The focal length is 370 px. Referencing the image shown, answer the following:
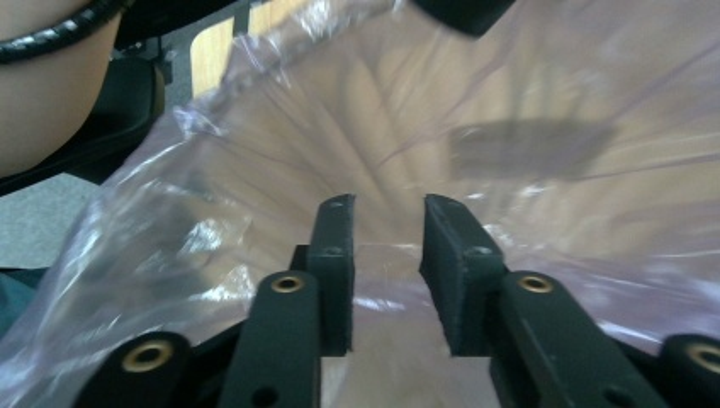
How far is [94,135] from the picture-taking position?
0.314 metres

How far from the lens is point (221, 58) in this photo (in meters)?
0.455

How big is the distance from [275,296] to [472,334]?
4.1 centimetres

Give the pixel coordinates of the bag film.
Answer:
(255, 153)

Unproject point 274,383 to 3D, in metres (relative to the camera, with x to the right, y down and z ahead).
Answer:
(-0.011, 0.023, 0.048)

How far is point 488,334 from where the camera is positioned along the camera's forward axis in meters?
0.074

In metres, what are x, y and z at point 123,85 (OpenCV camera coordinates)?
(-0.213, -0.106, 0.331)

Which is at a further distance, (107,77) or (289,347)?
(107,77)

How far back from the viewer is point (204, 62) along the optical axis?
465 mm

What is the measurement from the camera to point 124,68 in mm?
340

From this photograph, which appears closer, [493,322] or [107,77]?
[493,322]

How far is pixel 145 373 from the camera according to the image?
5.1 cm

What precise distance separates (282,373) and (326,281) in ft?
0.090

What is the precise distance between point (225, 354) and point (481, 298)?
0.160ft

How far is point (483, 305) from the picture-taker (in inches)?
2.88

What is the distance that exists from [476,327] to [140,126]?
0.337 meters

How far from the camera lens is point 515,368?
0.063 meters
